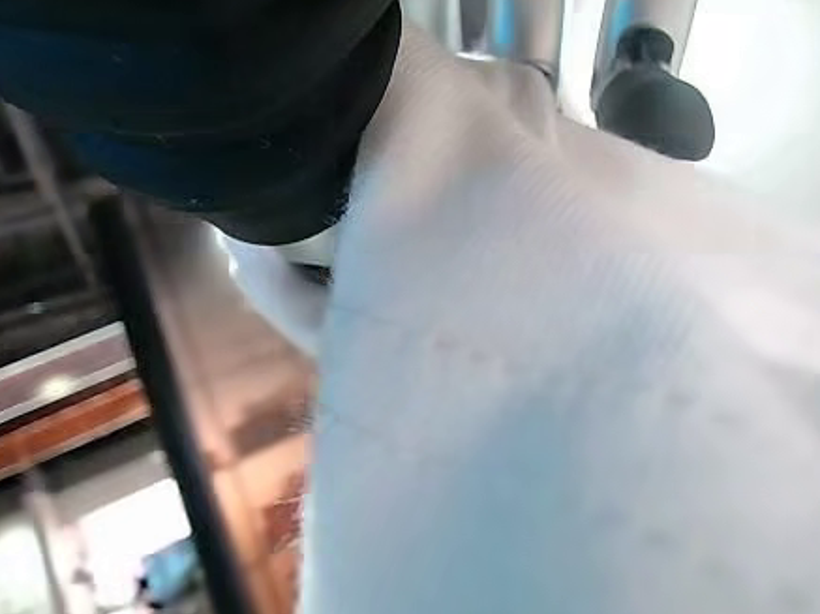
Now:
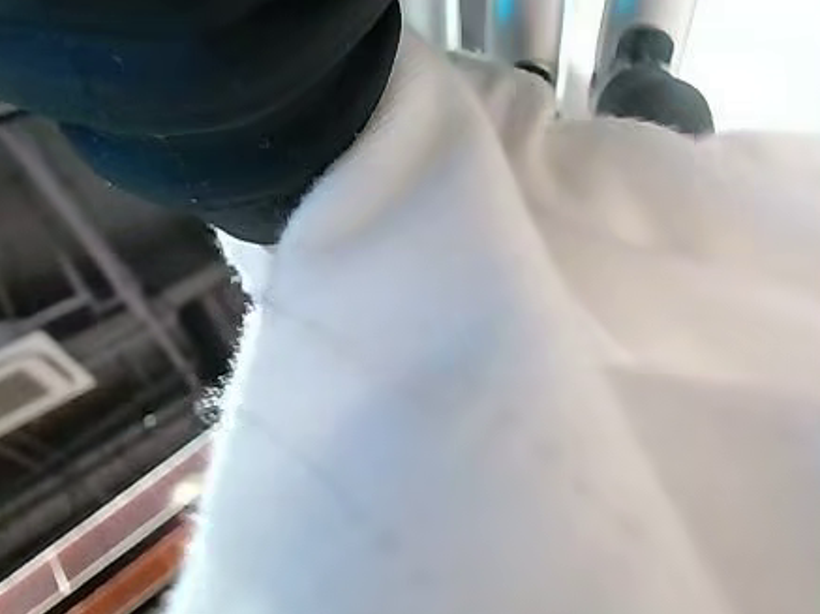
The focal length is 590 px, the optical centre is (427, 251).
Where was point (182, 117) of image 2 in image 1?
on the gripper
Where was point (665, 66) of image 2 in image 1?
on the gripper
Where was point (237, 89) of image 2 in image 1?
on the gripper
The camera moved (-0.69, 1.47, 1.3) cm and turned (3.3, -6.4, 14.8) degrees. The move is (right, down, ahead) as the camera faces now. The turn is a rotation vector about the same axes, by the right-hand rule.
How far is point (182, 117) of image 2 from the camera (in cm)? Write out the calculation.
Same point in image 1: it moves with the camera, so can't triangulate
Depth ≈ 6.3 cm
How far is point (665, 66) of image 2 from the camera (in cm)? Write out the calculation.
Same point in image 1: it moves with the camera, so can't triangulate
Depth ≈ 13.5 cm
